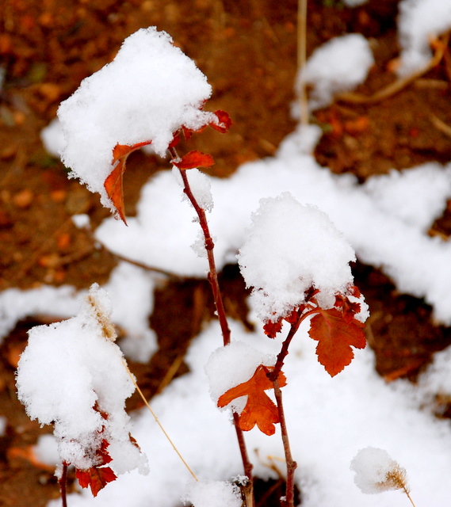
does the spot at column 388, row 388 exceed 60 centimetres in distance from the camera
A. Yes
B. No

B. No

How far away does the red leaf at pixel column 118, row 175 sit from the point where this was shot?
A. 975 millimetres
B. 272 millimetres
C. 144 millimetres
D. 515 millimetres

B. 272 millimetres

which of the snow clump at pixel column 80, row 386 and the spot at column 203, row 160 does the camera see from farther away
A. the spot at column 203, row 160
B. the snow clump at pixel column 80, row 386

B. the snow clump at pixel column 80, row 386

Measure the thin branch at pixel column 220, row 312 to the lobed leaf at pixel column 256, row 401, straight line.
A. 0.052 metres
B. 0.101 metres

A. 0.052 metres

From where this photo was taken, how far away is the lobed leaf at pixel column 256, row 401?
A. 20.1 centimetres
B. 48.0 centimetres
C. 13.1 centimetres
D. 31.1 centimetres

D. 31.1 centimetres

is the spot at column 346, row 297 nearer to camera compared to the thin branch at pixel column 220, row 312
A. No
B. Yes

B. Yes

